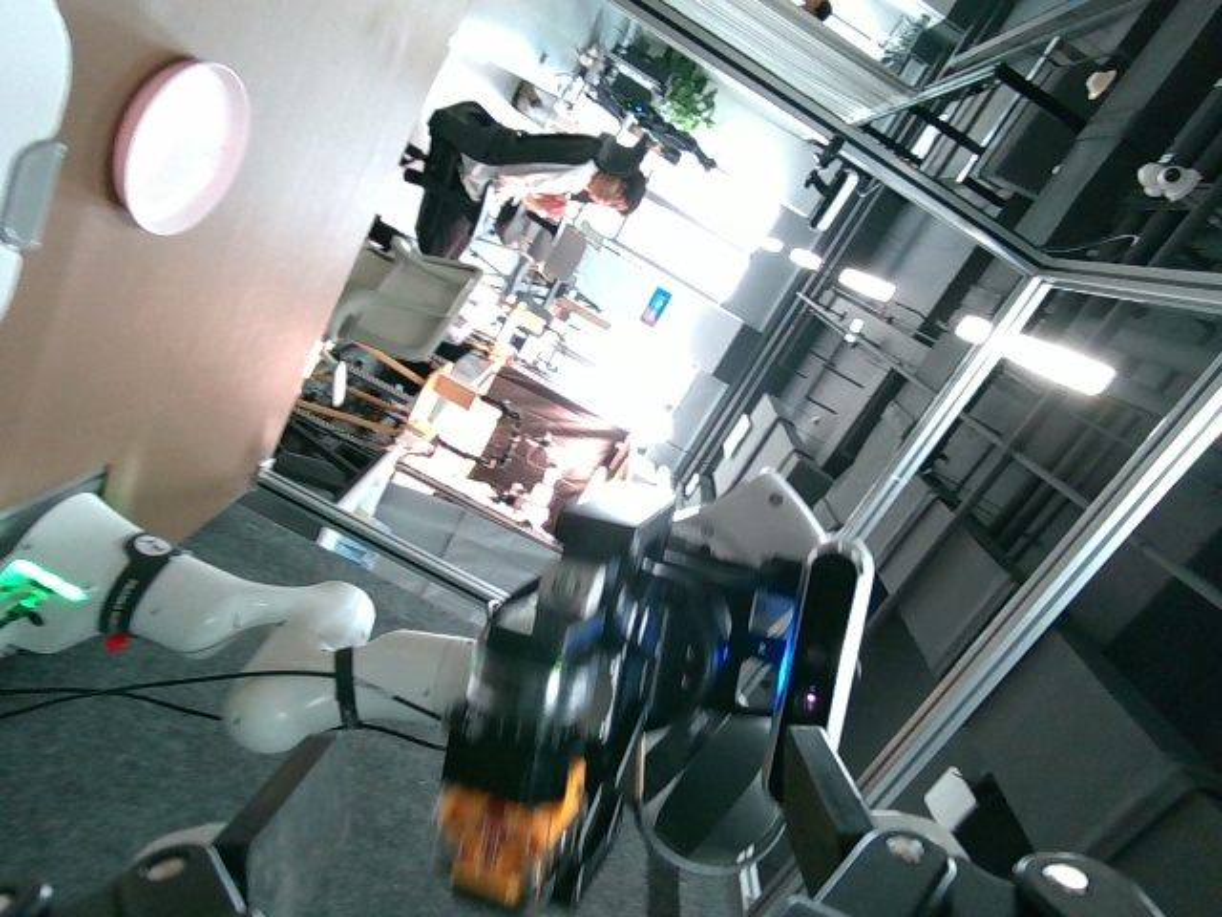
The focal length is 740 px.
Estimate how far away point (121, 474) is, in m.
1.02
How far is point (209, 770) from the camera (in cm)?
103.7
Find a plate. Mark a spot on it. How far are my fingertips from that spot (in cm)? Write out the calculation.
Where the fingertips would meet: pixel (571, 746), depth ~ 16.4 cm
Plate: pixel (184, 128), depth ~ 75.8 cm
Ahead = object depth - fingertip depth = 75.8 - 16.4 = 59.4 cm
Right of the fingertips ~ -43.8 cm
Down from the fingertips ~ -41.2 cm
Straight-line distance = sqrt(ahead**2 + right**2 + down**2) = sqrt(59.4**2 + (-43.8)**2 + (-41.2)**2) = 84.5 cm
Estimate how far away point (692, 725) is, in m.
0.32
